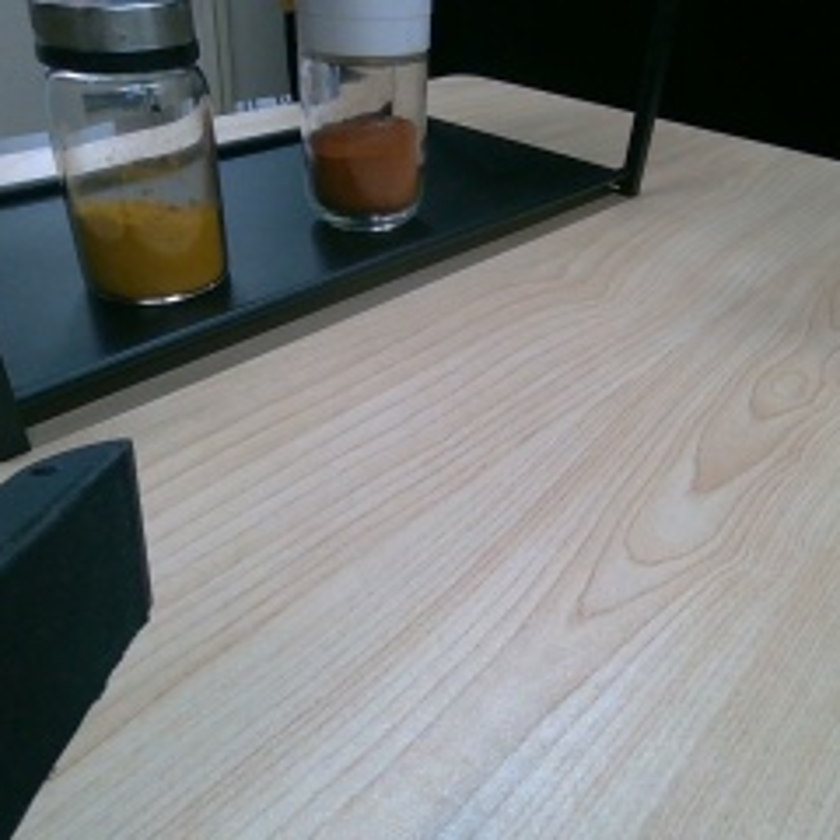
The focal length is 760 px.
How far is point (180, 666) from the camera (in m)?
0.182
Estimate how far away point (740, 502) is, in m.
0.247
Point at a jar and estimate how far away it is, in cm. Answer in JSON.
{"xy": [117, 43], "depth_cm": 25.7}
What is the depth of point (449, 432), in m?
0.271
